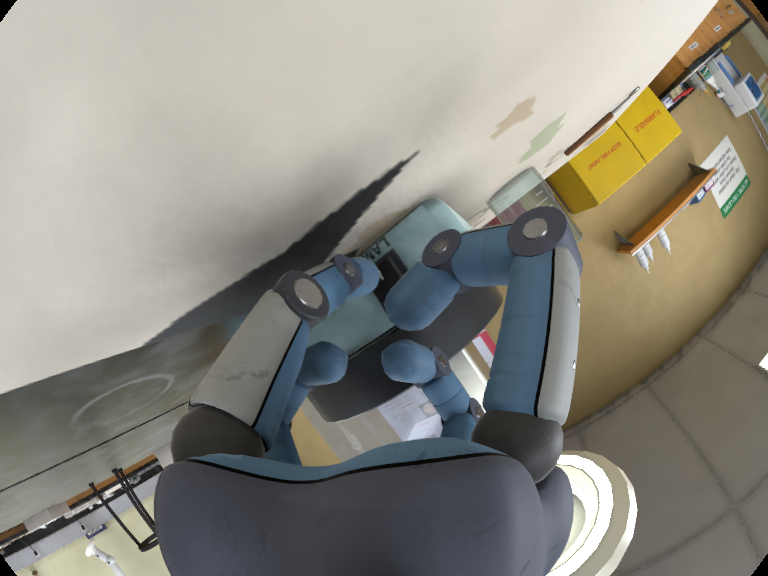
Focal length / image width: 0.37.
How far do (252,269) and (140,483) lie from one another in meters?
3.477

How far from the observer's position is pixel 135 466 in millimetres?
1314

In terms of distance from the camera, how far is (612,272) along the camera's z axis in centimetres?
140.1

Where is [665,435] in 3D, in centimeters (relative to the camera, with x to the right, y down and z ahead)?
(159.5, 83.6, 85.0)

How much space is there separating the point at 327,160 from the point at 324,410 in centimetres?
17.8

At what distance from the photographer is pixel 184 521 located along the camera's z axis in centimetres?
2.1

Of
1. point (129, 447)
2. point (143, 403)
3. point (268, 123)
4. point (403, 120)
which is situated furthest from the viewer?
point (129, 447)

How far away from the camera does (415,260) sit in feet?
0.493

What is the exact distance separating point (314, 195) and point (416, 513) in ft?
0.261

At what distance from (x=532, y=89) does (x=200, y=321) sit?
0.566 ft

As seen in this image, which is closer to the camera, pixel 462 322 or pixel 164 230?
pixel 164 230

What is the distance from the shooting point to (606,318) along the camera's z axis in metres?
1.453

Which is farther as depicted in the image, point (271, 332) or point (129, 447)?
point (129, 447)

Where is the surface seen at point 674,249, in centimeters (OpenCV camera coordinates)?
(198.5, -26.3, 117.1)

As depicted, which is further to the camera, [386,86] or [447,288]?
[447,288]

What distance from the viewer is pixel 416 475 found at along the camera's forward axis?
0.026m

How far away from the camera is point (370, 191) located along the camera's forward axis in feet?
0.329

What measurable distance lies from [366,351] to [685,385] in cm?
216.8

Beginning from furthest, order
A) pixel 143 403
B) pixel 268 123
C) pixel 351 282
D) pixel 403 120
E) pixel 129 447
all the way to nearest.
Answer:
1. pixel 129 447
2. pixel 143 403
3. pixel 351 282
4. pixel 403 120
5. pixel 268 123

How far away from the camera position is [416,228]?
5.80 inches

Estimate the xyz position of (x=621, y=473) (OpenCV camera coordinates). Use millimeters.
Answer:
(276, 215, 191)

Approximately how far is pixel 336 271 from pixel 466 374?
284 mm

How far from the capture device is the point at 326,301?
3.38 inches
